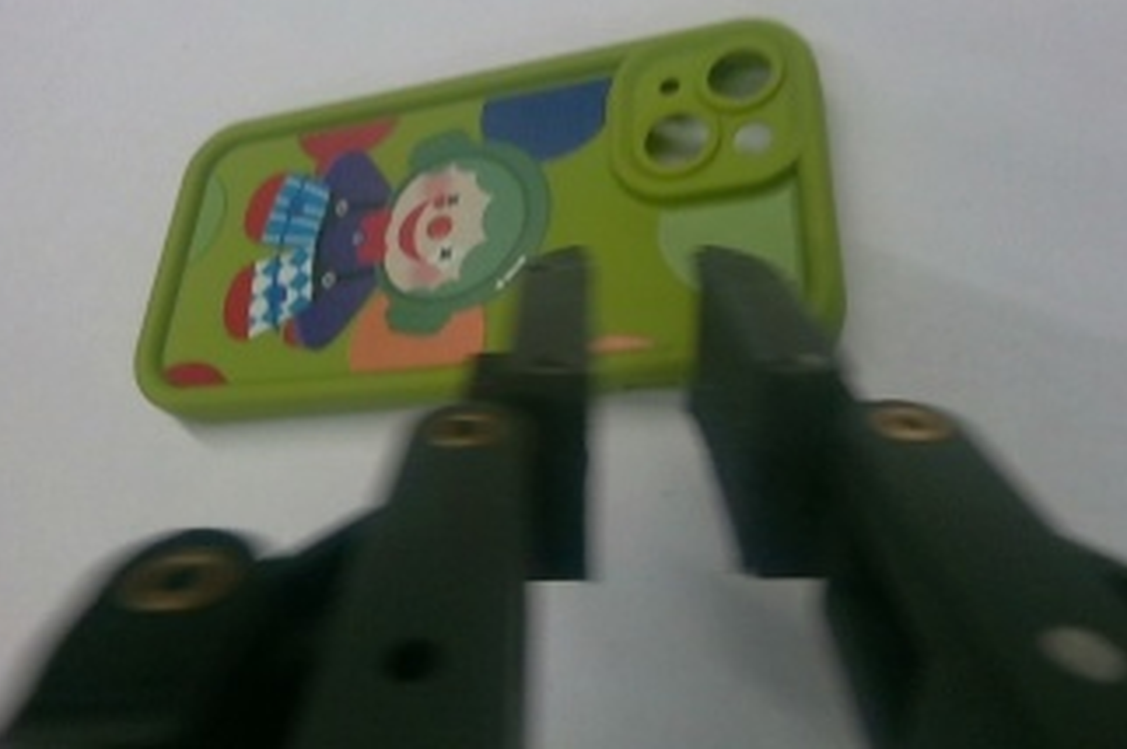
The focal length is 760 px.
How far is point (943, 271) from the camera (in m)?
0.13
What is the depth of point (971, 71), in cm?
14.7
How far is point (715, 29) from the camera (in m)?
0.16
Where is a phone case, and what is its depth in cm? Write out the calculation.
Position in the image: (369, 208)
Edge pixels: (150, 316), (828, 176)
Size in pixels = sqrt((828 - 150)^2 + (316 - 176)^2) = 692 px
True size ≈ 15.1 cm
Distance from the camera = focal length * true size / size in pixels = 760 * 15.1 / 692 = 16.6 cm
